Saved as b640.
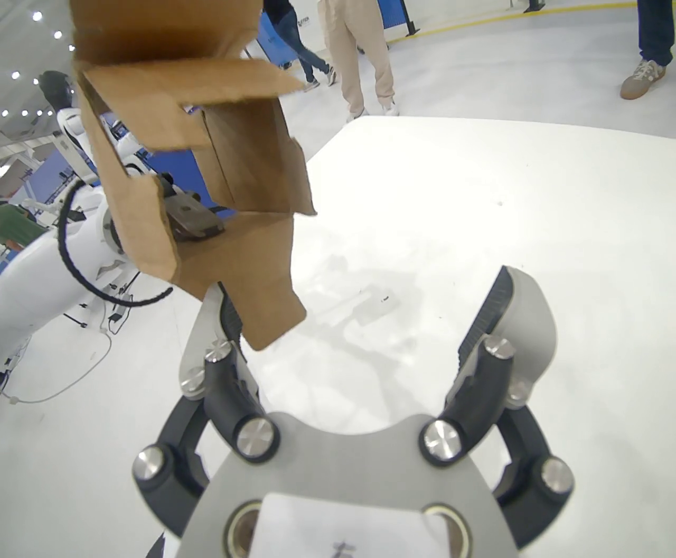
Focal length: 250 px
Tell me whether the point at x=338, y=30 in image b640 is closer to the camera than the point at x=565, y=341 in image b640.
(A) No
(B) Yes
A
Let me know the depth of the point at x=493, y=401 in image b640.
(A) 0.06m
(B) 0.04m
A
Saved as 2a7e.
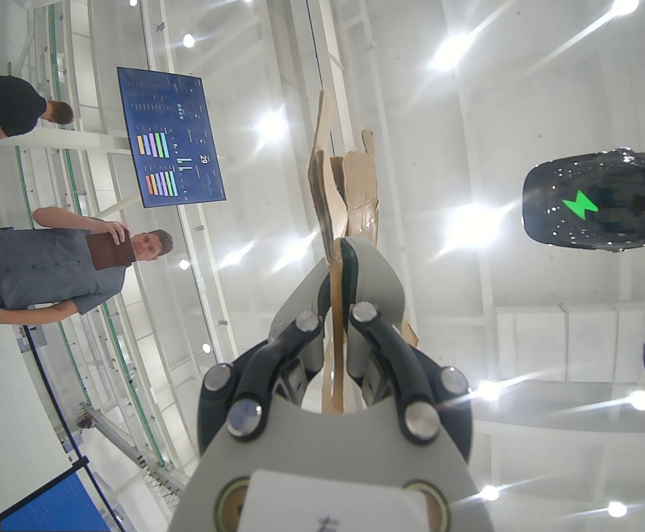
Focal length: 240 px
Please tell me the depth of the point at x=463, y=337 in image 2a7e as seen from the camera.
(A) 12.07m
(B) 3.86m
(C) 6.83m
B
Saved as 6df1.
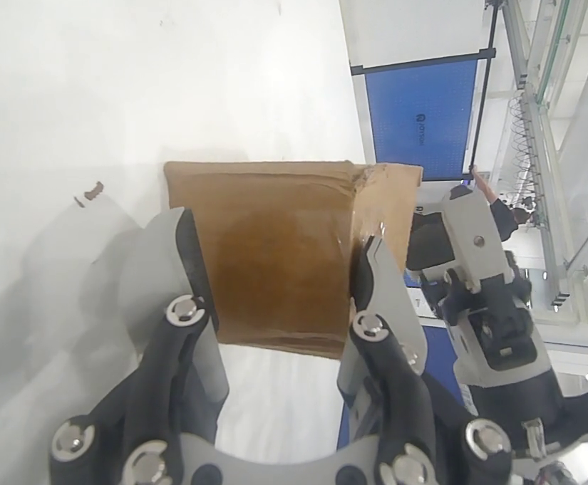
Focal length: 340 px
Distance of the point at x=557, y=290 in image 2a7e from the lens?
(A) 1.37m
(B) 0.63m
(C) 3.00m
C
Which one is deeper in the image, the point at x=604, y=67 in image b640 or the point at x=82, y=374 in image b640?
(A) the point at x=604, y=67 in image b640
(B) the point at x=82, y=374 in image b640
B
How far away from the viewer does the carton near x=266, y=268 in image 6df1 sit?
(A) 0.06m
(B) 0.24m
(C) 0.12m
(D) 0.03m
C
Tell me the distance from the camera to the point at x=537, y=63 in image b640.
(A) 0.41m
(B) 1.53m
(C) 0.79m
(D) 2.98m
B
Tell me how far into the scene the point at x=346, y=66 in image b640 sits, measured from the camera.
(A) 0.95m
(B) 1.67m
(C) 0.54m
B
